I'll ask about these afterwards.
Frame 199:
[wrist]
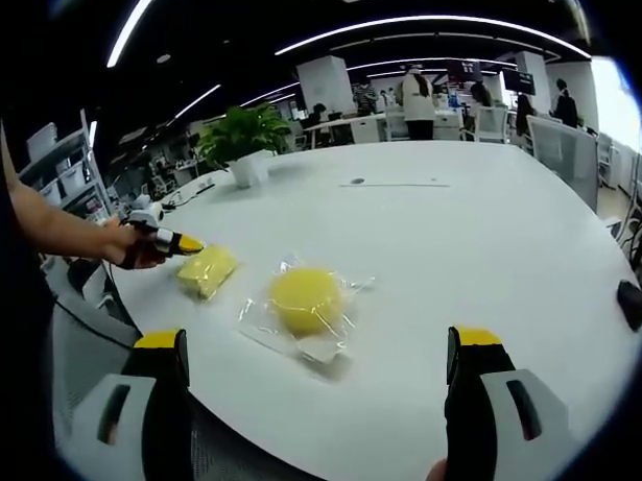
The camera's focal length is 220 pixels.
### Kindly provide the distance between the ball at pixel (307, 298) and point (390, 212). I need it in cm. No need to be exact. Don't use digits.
Twenty-seven centimetres.

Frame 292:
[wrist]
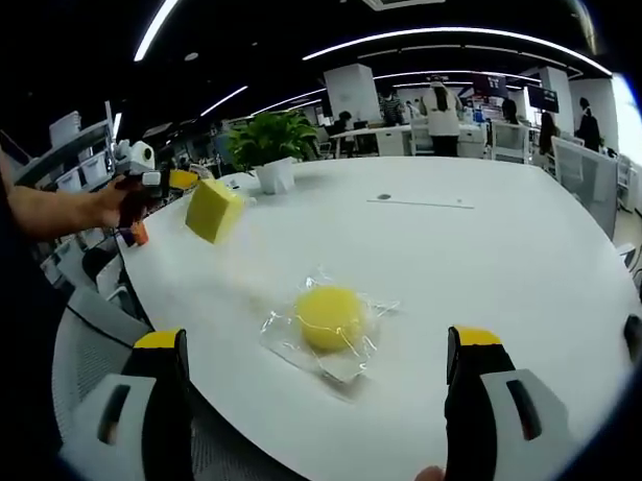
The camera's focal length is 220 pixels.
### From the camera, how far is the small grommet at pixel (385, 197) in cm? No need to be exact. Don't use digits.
Fifty-nine centimetres.

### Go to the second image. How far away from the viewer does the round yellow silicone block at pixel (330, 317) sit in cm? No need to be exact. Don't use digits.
Twenty-three centimetres.

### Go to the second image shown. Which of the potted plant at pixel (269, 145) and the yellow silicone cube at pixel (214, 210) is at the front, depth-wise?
The yellow silicone cube.

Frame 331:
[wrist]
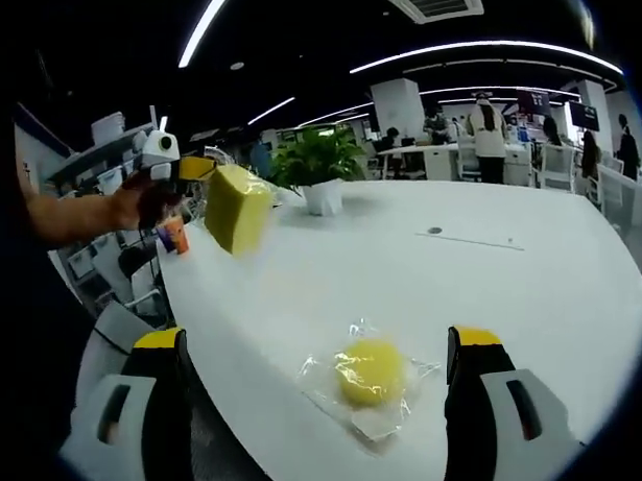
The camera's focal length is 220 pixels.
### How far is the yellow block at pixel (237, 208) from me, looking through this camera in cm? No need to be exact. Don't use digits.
Twenty-one centimetres.

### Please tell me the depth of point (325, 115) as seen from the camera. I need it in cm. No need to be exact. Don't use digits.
Five hundred twenty-seven centimetres.

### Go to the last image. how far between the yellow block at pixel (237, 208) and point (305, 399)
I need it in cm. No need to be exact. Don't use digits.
Twenty-four centimetres.

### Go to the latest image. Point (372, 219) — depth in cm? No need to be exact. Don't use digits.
Seventy centimetres.

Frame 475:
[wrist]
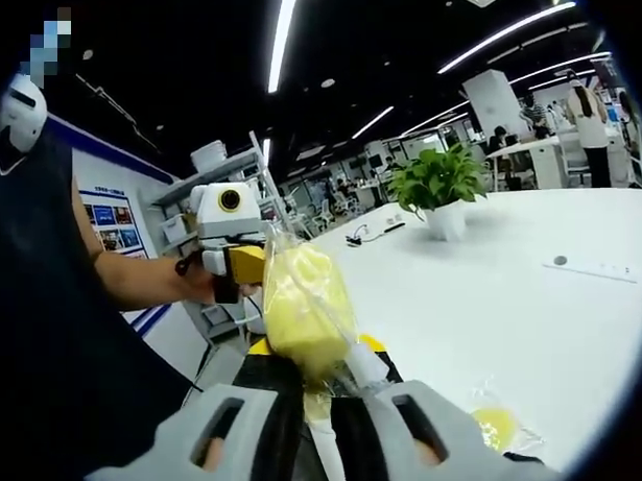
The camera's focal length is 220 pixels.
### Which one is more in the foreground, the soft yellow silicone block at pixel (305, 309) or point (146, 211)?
The soft yellow silicone block at pixel (305, 309).

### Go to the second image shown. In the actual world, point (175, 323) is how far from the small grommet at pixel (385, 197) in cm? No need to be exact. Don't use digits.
Fifty-eight centimetres.

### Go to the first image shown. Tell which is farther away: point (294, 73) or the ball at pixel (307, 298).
Point (294, 73).

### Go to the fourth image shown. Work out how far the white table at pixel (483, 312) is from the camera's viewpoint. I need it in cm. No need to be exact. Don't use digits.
Thirty-two centimetres.

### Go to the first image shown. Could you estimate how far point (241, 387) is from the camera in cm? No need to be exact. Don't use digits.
Eighteen centimetres.

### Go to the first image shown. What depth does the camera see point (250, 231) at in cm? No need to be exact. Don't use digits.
Forty-nine centimetres.

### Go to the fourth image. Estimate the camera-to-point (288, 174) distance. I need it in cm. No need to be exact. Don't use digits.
Five hundred sixty-six centimetres.

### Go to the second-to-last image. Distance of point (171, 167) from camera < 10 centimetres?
No.

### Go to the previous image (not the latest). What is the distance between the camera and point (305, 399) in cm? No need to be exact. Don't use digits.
Twenty-two centimetres.

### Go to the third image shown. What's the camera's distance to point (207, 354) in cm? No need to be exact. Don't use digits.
Thirty-one centimetres.

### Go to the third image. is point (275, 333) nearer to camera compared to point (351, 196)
Yes.

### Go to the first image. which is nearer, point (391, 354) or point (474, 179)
Point (391, 354).

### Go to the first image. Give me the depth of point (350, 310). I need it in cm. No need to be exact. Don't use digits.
Twenty-five centimetres.

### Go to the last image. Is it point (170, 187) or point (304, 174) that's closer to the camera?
Point (170, 187).

